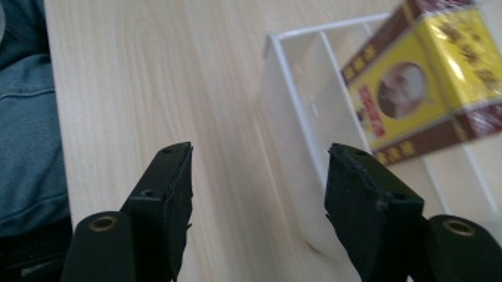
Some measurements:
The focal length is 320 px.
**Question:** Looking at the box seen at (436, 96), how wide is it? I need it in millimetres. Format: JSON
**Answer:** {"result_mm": 70}

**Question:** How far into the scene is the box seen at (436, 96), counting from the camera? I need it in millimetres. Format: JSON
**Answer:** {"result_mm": 115}

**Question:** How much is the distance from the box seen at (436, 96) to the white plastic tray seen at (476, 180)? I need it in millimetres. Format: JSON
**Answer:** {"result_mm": 170}

